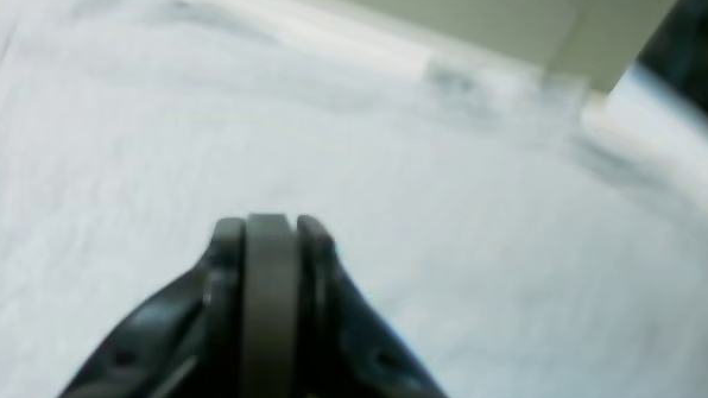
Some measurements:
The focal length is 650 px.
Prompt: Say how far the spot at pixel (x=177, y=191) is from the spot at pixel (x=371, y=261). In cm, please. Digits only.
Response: 11.3

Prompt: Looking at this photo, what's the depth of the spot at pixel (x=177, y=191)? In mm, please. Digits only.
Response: 343

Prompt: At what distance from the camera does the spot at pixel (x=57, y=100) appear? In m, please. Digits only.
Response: 0.364

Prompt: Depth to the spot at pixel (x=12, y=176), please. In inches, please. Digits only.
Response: 11.9

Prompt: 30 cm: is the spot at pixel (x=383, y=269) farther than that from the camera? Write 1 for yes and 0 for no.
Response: 1

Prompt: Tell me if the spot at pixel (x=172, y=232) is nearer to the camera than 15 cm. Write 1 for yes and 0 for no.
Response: 0

